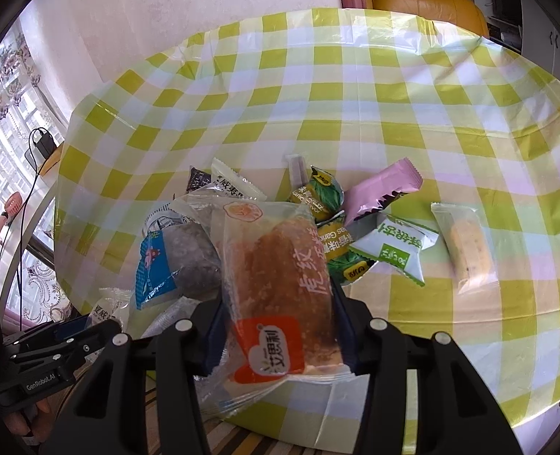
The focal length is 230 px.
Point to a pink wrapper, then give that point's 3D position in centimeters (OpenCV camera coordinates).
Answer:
[381,190], at (8.1, -2.9, 16.7)

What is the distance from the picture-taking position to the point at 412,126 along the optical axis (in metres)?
0.249

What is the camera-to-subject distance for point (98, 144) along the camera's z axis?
1.006 ft

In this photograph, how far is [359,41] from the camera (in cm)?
31.9

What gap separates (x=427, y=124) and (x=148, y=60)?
0.603 meters

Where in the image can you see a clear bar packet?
[466,248]

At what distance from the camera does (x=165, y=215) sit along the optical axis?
0.700 feet

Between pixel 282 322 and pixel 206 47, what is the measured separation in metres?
0.597

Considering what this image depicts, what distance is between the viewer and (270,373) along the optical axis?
7.0 cm

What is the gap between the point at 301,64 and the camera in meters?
0.359

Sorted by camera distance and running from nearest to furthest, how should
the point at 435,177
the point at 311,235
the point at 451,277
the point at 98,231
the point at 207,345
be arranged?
the point at 207,345
the point at 311,235
the point at 451,277
the point at 435,177
the point at 98,231

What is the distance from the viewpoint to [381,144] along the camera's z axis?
0.797ft

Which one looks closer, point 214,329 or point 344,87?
point 214,329

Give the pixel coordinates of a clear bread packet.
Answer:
(279, 274)

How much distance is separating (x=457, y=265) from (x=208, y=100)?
489 mm

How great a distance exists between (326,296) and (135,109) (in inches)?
19.67

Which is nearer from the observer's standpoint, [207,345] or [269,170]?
[207,345]

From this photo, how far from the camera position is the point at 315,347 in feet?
0.255

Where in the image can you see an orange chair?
[430,5]

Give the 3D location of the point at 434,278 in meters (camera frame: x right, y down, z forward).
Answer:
(0.123, 0.041, 0.146)

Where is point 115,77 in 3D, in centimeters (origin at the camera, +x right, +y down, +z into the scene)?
(-35.6, -32.3, 30.5)

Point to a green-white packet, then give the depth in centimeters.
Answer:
[396,248], 13.6 centimeters
